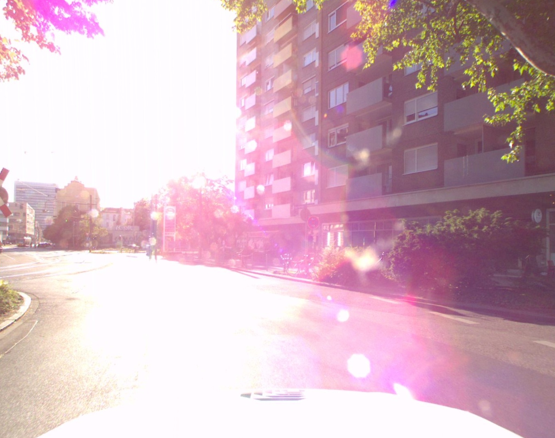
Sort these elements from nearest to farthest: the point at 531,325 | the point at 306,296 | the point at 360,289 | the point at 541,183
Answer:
the point at 531,325 < the point at 306,296 < the point at 360,289 < the point at 541,183

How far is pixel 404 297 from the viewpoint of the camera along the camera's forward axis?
11692 millimetres

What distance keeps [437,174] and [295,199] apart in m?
23.8

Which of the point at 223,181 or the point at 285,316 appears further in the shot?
the point at 223,181

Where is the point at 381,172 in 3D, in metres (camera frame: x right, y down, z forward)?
(6.67, -2.92, 25.92)

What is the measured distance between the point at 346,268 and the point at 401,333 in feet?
27.2

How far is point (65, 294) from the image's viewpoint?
11394 mm

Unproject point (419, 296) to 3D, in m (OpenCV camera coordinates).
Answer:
(4.07, 2.20, 11.41)

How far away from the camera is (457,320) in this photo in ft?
25.9

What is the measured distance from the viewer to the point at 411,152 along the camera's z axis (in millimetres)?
22491

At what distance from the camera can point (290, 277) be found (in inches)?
715

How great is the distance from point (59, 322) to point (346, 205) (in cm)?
1904

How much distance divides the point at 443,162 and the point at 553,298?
41.9ft

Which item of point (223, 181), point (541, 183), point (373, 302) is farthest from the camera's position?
point (223, 181)

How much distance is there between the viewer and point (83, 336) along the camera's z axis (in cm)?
673

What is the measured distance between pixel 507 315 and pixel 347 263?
658 cm

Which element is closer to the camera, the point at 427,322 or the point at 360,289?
the point at 427,322

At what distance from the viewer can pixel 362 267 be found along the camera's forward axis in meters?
15.3

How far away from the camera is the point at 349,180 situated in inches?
1000

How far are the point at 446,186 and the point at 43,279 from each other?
1868 centimetres

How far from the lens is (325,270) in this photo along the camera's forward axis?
16194 mm

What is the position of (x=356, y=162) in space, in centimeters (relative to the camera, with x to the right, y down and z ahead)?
(517, -364, 2643)

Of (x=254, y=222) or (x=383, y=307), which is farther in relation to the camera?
(x=254, y=222)
